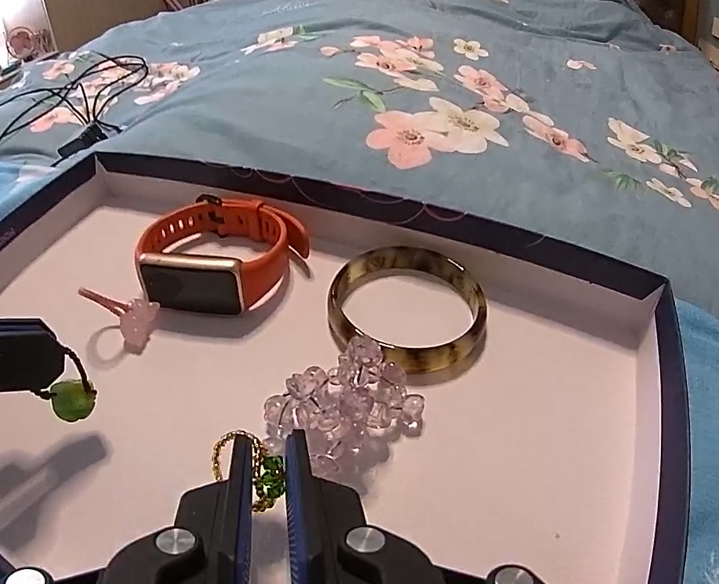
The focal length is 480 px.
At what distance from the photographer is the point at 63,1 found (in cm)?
172.0

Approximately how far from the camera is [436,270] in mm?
203

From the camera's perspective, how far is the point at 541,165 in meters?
0.424

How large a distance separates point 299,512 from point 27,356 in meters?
0.093

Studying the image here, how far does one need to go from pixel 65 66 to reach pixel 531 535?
3.741 ft

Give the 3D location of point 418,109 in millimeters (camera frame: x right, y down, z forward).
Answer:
(64, -182, 458)

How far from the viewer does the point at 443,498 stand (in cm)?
13.4

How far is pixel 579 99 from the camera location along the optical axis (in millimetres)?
673

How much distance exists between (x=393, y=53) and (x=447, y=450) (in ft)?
1.914

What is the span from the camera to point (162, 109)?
49.5 cm

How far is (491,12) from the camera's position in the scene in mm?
1048

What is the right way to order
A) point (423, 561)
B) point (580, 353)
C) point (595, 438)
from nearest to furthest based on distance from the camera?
point (423, 561), point (595, 438), point (580, 353)

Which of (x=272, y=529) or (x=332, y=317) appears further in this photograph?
(x=332, y=317)

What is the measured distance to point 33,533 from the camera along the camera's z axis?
11.2 cm

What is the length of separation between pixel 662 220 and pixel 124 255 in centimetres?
45.0

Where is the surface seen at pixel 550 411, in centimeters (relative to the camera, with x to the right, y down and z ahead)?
(6.9, 4.0, 15.8)

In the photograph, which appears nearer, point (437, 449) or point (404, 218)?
point (437, 449)
